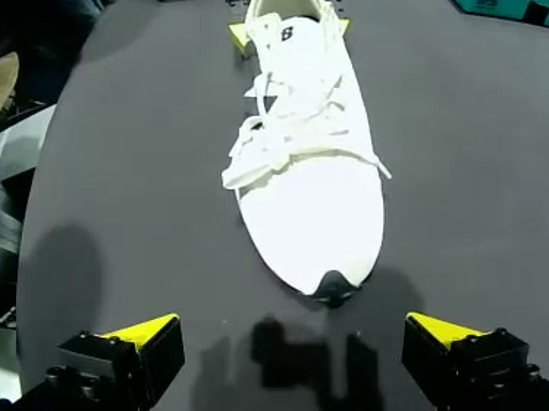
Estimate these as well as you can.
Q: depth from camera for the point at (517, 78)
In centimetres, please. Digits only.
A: 27.7
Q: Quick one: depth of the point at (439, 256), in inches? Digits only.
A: 8.5
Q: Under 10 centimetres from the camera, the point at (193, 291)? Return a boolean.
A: false
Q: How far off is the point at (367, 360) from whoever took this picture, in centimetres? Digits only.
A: 19.6
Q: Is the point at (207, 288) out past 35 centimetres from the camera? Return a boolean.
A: false
